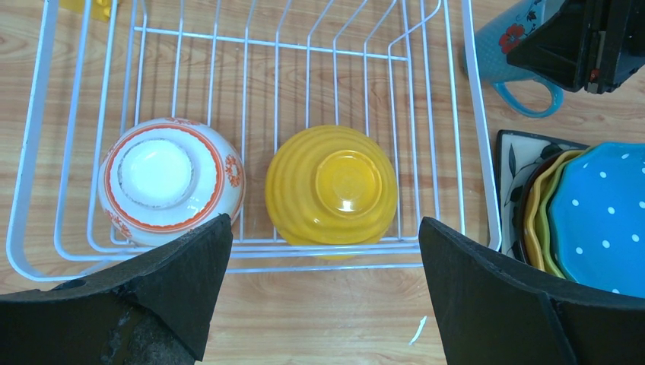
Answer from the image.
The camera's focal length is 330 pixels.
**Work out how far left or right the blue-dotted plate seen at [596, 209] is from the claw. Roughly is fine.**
27 cm right

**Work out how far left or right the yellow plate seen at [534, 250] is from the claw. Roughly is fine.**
21 cm right

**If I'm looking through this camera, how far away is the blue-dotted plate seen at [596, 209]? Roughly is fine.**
33 cm

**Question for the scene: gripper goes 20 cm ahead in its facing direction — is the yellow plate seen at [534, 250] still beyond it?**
no

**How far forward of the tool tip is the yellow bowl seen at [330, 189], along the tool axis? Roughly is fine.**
8 cm

